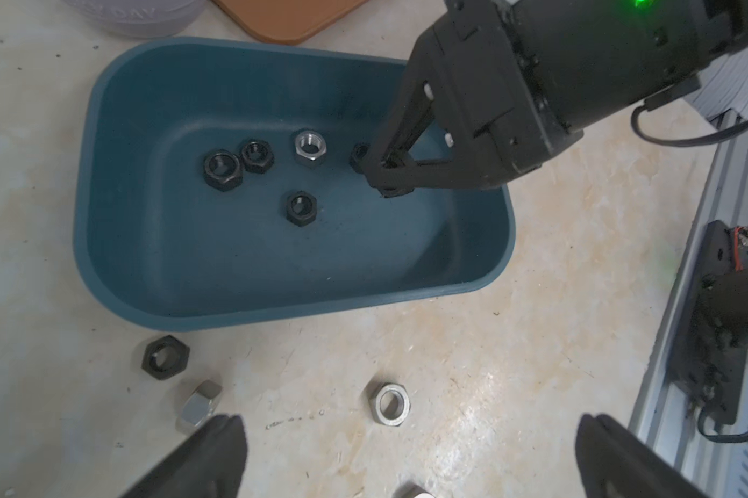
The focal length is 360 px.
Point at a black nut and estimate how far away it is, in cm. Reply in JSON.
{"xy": [167, 354], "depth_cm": 21.0}
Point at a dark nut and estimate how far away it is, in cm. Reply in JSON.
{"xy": [256, 150], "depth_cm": 26.7}
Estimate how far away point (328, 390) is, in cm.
23.3
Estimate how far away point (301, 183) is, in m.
0.272
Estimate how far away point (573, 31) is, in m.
0.118
